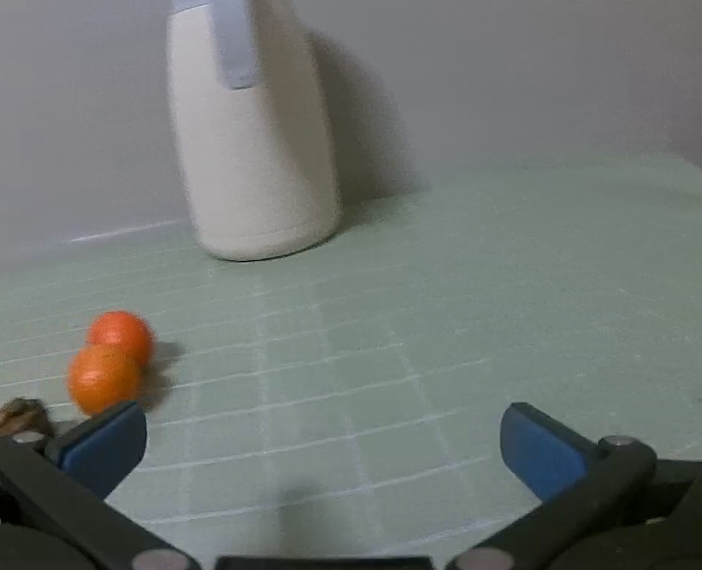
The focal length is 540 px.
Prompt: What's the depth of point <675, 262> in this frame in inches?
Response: around 13.7 inches

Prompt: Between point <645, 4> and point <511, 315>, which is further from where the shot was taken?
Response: point <645, 4>

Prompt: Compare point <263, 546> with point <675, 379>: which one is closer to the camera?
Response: point <263, 546>

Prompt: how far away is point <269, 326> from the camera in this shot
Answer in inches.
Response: around 13.9 inches

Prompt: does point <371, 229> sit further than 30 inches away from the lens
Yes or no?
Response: no

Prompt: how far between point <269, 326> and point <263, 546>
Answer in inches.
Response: around 7.1 inches

